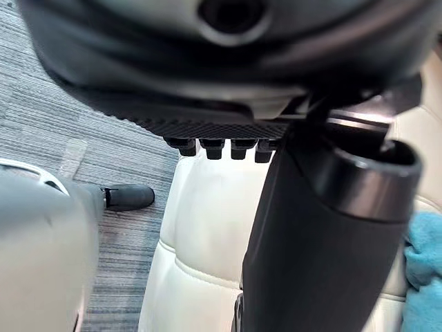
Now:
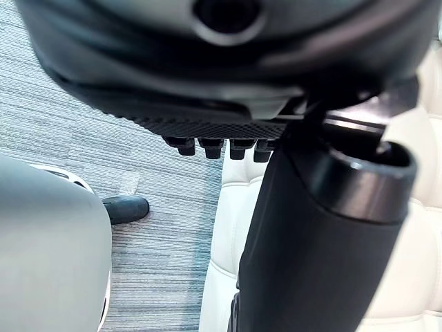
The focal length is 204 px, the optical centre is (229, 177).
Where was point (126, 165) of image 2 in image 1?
[72, 132]
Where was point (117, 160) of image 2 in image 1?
[62, 125]
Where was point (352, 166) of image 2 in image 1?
moved
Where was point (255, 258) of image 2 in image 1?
on the gripper
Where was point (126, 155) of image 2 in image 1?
[72, 120]
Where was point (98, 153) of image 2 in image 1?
[40, 115]
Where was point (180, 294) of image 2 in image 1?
[127, 275]
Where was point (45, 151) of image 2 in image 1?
out of view
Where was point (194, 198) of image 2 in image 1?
[150, 174]
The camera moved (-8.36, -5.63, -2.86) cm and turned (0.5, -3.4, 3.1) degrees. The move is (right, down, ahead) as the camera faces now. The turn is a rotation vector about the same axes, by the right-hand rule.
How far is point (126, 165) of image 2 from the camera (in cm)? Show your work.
In image 1: (72, 132)
Lens distortion: small
With the camera's turn undone = (72, 132) rotated by (-0.5, 3.4, -3.1) degrees = (89, 144)
Disparity in x = 89 - 126 = -37 px
Pixels from centre = 89 - 229 = -140 px
Depth = (focal length × move right - pixels from centre × move ahead) / disparity = (204 × (-8.36) - (-140) × (-2.86)) / (-37) = (-1705.44 - 400.4) / (-37) = -2105.84 / (-37) = 56.9 cm
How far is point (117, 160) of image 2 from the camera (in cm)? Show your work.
In image 1: (62, 125)
Lens distortion: small
With the camera's turn undone = (62, 125) rotated by (-0.5, 3.4, -3.1) degrees = (79, 138)
Disparity in x = 79 - 117 = -38 px
Pixels from centre = 79 - 229 = -150 px
Depth = (focal length × move right - pixels from centre × move ahead) / disparity = (204 × (-8.36) - (-150) × (-2.86)) / (-38) = (-1705.44 - 429) / (-38) = -2134.44 / (-38) = 56.2 cm
